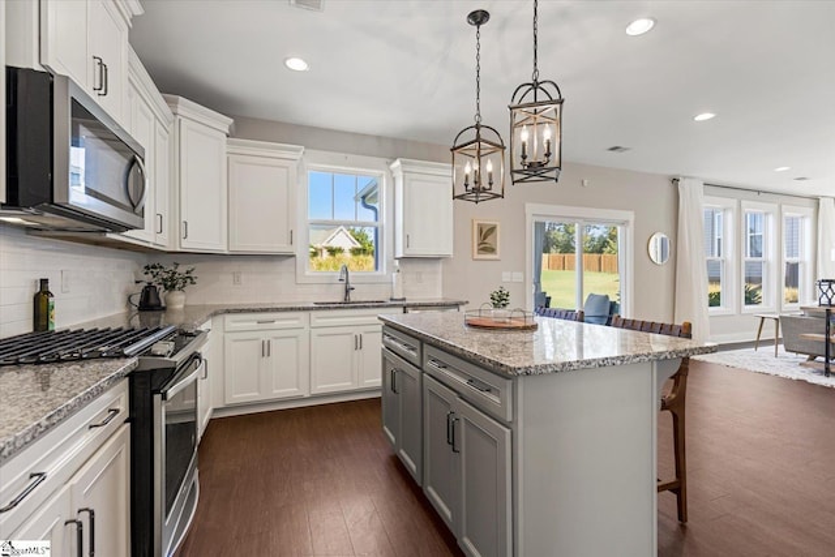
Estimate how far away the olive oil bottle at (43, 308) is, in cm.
189.3
